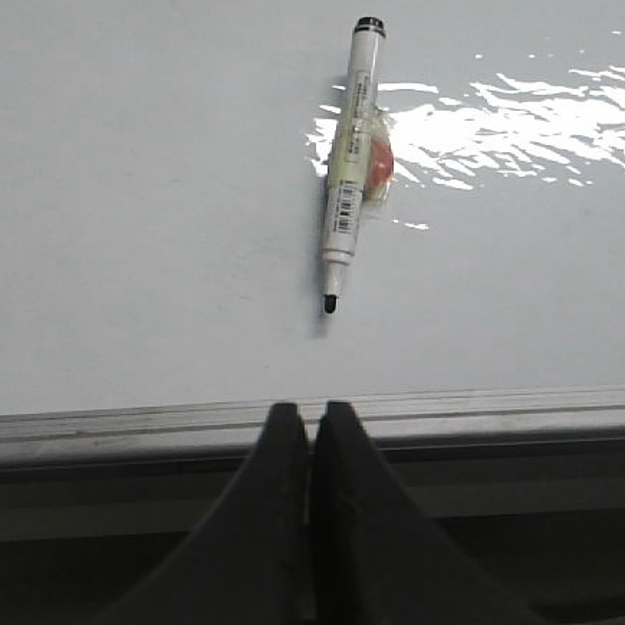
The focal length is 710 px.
Operator: Which way is the white marker from the hand, and how far along each of the hand's axes (centimetres)? Number only. Use signs: + is right and down and forward.
Robot: 2.0, 0.0, 20.6
